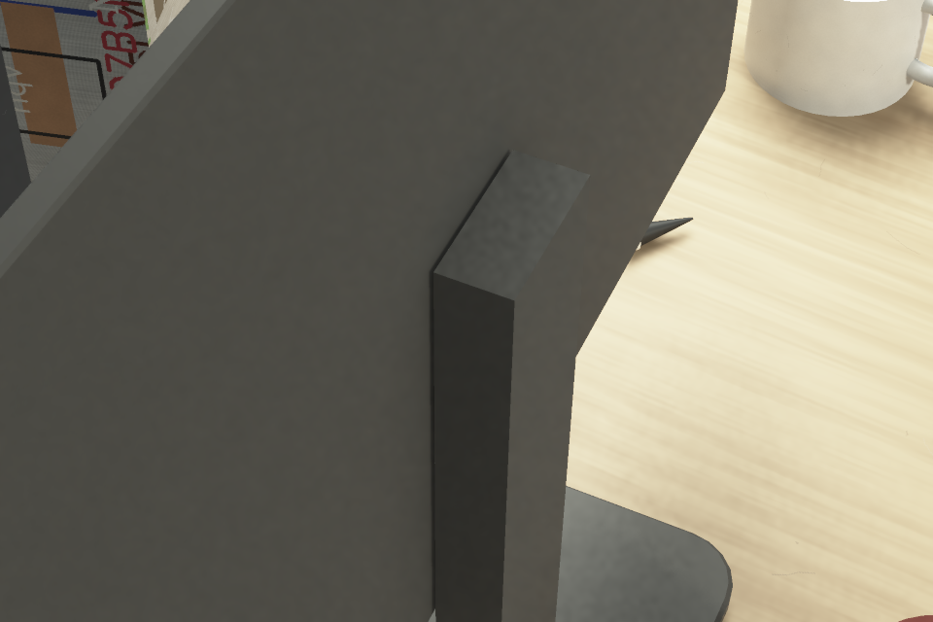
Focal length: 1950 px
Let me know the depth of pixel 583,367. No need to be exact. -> Roughly 89cm.
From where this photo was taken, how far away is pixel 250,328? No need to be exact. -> Roughly 44cm.
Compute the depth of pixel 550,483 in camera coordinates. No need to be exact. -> Roughly 66cm.
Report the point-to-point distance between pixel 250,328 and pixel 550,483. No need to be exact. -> Roughly 24cm.
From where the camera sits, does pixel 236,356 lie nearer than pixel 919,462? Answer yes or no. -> Yes.
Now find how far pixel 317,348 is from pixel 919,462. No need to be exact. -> Roughly 44cm.
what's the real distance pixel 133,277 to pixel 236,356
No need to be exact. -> Roughly 6cm.
